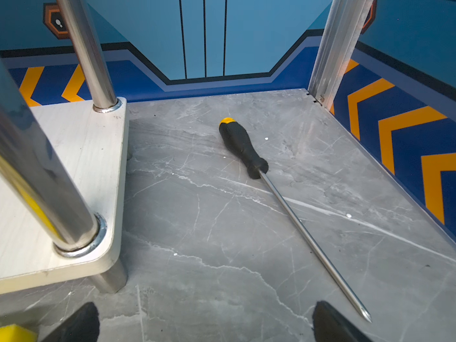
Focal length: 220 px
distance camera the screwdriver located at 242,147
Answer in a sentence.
Seen from the camera, the screwdriver located at 242,147 lies at a depth of 263 mm.
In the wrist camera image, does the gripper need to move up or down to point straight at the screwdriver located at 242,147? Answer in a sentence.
In the wrist camera image, pointing straight at the screwdriver located at 242,147 requires the gripper to move up.
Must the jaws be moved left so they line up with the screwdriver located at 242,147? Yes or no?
No.
